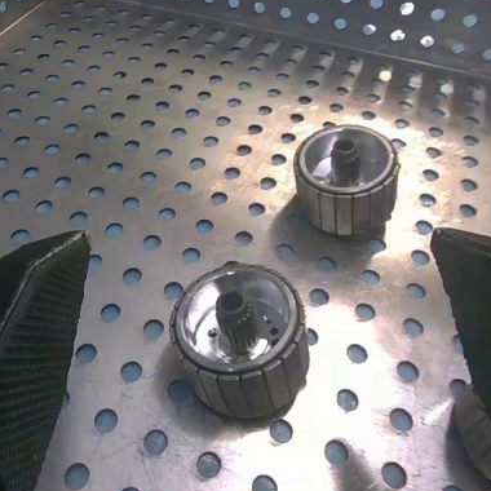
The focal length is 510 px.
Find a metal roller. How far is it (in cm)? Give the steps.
Location: (348, 166)
Edge pixels: (346, 125), (346, 234)
Apparent size = 234 - 125 = 109 px
True size ~ 4.1 cm
Distance from the camera = focal length * true size / apparent size = 510 * 4.1 / 109 = 19.2 cm
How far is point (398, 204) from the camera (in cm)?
20.0
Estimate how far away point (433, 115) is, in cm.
23.9
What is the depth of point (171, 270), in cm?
17.8
